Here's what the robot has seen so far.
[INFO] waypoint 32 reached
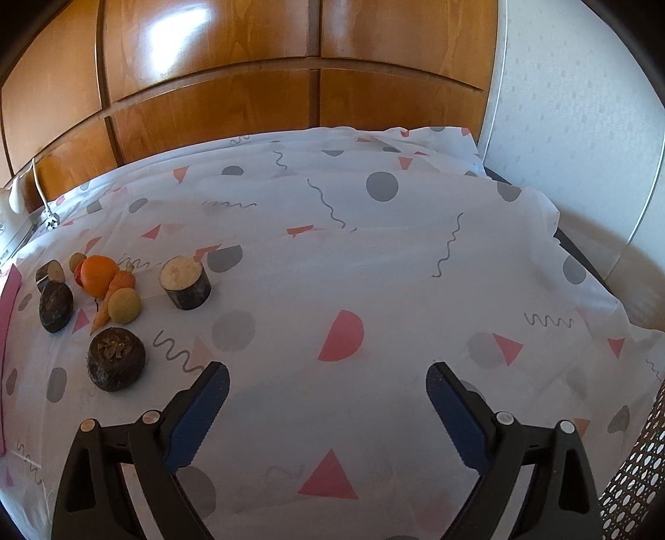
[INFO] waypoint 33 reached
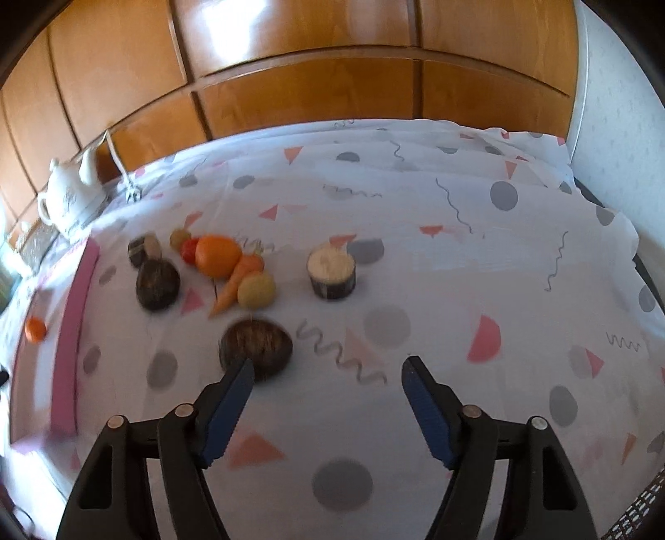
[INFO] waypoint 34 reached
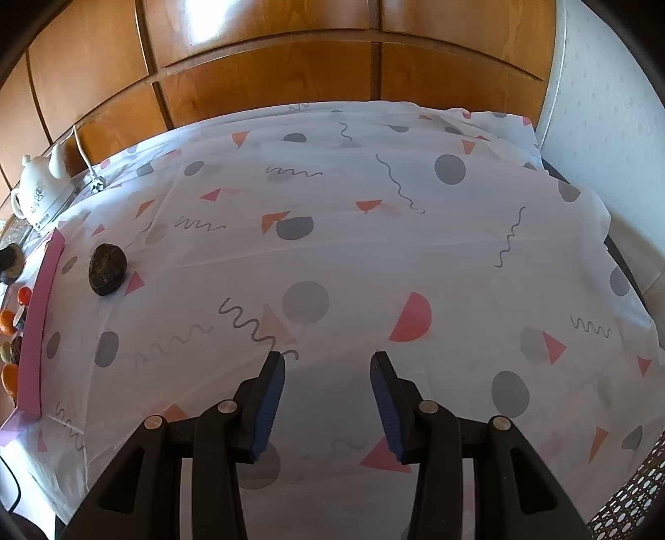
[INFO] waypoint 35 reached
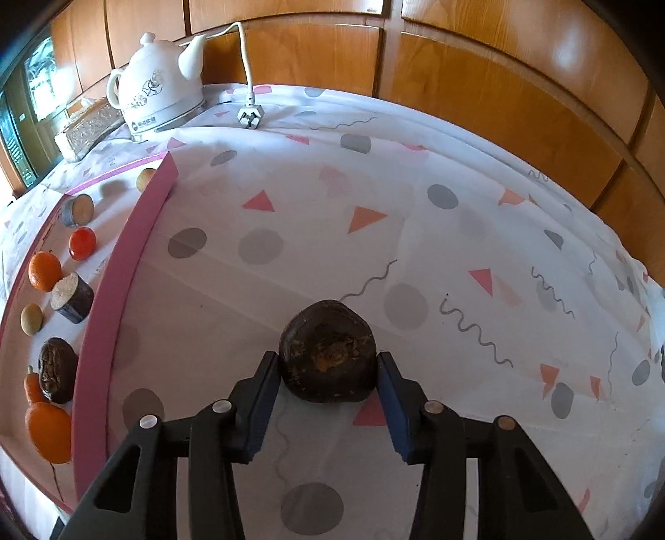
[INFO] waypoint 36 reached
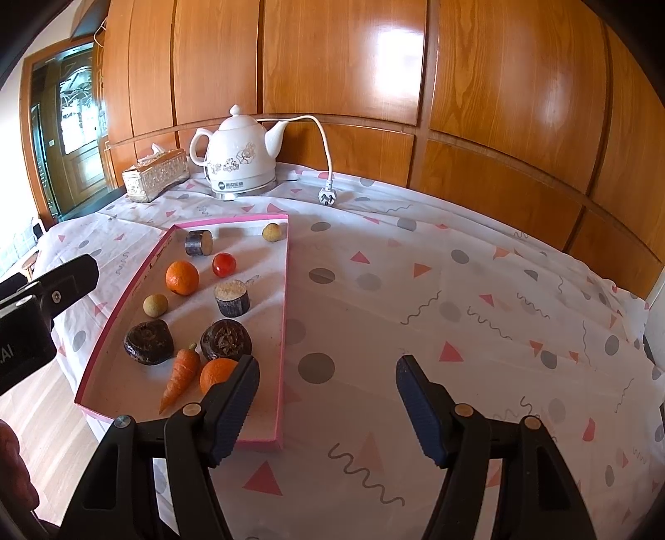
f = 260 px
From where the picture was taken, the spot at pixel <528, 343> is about 23.7 centimetres away.
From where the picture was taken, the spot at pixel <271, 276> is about 29.3 centimetres away.
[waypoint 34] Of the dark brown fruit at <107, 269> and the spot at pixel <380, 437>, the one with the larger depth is the dark brown fruit at <107, 269>.
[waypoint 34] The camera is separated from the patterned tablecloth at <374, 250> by 18.6 centimetres.
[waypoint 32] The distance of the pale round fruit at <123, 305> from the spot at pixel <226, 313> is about 8.3 centimetres.
